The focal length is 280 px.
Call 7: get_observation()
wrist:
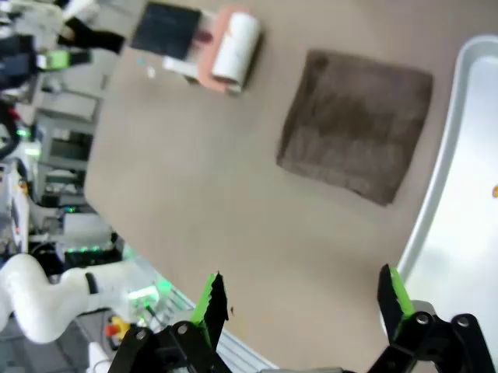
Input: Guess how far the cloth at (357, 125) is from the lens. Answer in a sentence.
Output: It's about 0.294 m away.
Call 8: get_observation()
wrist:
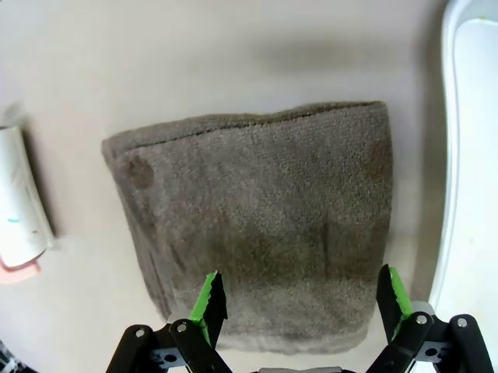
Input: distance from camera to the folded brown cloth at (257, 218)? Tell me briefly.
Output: Maybe 0.150 m.
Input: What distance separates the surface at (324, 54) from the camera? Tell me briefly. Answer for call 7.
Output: Close to 0.321 m.
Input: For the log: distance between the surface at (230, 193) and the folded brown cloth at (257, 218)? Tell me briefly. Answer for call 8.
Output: Just about 0.019 m.
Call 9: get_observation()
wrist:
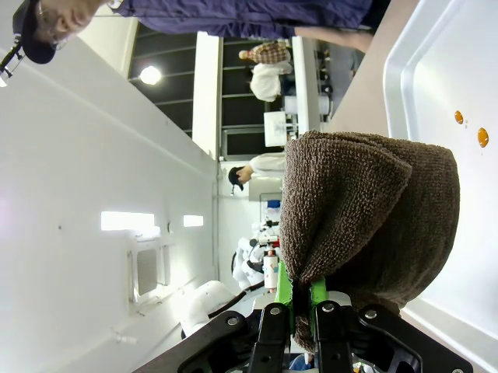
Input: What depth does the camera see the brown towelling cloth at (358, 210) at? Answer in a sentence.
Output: The depth is 0.105 m.
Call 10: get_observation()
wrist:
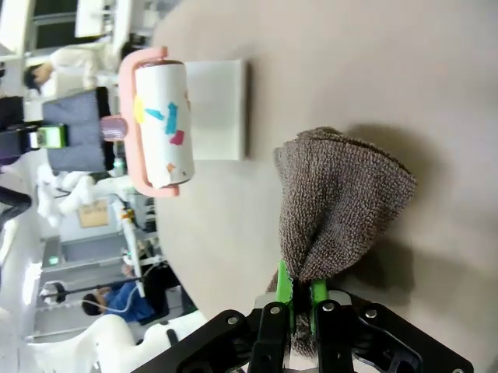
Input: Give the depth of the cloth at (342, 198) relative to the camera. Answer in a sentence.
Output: The depth is 0.122 m.
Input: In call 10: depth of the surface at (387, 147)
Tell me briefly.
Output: Estimated at 0.153 m.
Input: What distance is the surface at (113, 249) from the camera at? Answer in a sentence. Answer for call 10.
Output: It's 4.677 m away.
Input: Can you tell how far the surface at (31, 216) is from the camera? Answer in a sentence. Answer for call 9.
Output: Its depth is about 1.474 m.
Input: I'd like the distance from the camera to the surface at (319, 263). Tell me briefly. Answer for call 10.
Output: 0.124 m or so.
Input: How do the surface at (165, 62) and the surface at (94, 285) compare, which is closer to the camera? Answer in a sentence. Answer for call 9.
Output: It looks like the surface at (94, 285) is nearer.
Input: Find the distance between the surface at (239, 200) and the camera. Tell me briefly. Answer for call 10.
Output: 0.322 m from the camera.
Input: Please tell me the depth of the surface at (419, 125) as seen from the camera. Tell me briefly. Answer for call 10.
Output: Roughly 0.132 m.
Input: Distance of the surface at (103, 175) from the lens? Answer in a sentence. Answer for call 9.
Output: The depth is 2.302 m.
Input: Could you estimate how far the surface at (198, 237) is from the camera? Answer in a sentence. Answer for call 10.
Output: The camera is 0.461 m from the surface at (198, 237).
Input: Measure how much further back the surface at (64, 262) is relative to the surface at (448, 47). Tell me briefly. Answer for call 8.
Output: by 0.107 m
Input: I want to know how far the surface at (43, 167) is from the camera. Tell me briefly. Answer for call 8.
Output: Depth: 0.183 m.
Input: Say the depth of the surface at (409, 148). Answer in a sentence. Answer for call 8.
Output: It's 0.129 m away.
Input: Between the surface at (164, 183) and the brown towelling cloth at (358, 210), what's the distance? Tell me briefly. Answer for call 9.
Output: 3.633 m
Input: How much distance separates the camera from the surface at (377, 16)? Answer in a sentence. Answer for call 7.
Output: The depth is 0.285 m.
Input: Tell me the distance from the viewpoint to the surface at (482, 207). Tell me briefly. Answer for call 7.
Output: Roughly 0.215 m.
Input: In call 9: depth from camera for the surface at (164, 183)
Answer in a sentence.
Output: It's about 3.570 m away.
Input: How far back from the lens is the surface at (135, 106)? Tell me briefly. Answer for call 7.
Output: Close to 0.574 m.
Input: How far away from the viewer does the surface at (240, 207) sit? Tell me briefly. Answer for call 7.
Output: Approximately 0.392 m.
